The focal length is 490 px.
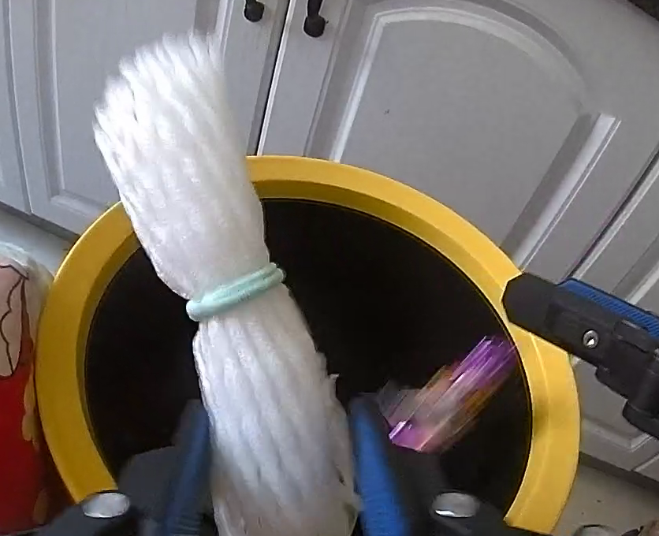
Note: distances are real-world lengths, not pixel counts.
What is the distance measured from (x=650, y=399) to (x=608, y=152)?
39.9 cm

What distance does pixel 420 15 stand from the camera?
1.298ft

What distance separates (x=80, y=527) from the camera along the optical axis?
0.063 metres

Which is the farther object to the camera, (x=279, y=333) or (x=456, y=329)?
(x=456, y=329)

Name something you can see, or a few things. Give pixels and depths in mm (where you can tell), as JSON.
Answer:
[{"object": "green band", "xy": [233, 292]}, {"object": "yellow bin", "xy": [551, 396], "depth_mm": 234}]

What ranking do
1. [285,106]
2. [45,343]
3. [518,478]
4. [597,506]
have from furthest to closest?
[597,506]
[285,106]
[518,478]
[45,343]

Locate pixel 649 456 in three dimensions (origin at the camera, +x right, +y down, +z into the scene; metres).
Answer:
(0.584, 0.319, 0.682)

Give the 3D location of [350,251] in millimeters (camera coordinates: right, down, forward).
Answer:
(14, -11, 332)

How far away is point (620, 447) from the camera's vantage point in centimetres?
68.5

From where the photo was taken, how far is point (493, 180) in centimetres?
48.1

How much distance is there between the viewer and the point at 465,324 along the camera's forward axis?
30.6 centimetres

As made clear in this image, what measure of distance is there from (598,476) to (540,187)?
623 millimetres

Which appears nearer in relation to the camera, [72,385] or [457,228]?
[72,385]

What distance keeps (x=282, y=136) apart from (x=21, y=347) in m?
0.417

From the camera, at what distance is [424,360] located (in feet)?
1.110

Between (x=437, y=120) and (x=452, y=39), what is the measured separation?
3.40 inches

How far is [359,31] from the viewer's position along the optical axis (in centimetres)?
42.2

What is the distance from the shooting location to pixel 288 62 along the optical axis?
0.462m
